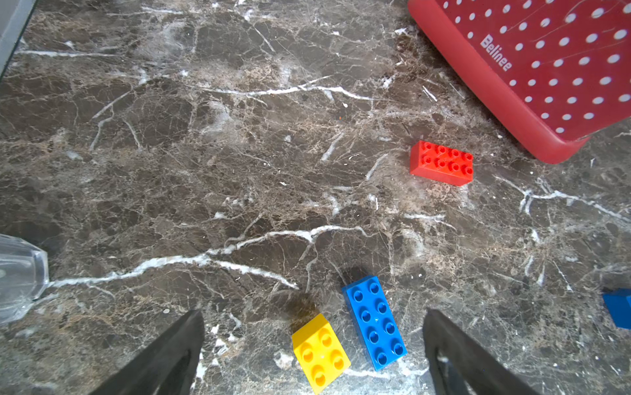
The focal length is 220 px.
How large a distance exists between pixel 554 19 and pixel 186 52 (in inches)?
14.81

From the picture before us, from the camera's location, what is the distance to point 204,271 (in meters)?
0.201

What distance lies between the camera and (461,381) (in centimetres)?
7.9

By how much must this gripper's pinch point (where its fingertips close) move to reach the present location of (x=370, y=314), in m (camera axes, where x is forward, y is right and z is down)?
(0.093, 0.049, 0.042)

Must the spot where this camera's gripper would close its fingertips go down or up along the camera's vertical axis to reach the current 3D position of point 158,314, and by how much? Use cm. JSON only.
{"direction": "down", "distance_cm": 4.2}

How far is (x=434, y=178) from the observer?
0.833 feet

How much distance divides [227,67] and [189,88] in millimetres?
49

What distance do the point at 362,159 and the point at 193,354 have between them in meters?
0.219

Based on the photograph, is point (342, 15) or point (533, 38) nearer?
point (533, 38)

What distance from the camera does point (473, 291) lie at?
0.750 feet

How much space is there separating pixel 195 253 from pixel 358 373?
0.585ft

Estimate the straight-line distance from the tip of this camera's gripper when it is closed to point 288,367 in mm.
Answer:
130

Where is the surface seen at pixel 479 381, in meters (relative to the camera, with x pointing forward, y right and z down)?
(0.066, 0.050, 0.051)

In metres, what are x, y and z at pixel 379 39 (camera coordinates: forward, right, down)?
(0.304, 0.092, -0.204)

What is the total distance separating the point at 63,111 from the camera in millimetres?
223

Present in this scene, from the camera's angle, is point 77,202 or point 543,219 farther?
point 543,219

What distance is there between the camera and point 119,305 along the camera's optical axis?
0.186 metres

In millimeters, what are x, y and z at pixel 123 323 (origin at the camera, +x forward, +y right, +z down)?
(183, -157, 97)

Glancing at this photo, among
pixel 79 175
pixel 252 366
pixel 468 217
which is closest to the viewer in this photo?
pixel 252 366

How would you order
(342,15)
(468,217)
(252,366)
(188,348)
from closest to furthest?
(188,348), (252,366), (468,217), (342,15)

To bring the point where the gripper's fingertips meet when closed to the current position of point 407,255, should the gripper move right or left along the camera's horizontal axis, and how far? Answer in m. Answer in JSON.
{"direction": "right", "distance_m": 0.098}

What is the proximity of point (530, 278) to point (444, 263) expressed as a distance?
10.1cm

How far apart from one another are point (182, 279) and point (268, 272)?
7.5 centimetres

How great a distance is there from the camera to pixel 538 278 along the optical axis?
24.2 centimetres

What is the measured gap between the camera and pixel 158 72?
24.8 cm

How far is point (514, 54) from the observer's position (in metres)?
0.237

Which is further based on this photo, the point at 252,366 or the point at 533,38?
the point at 533,38
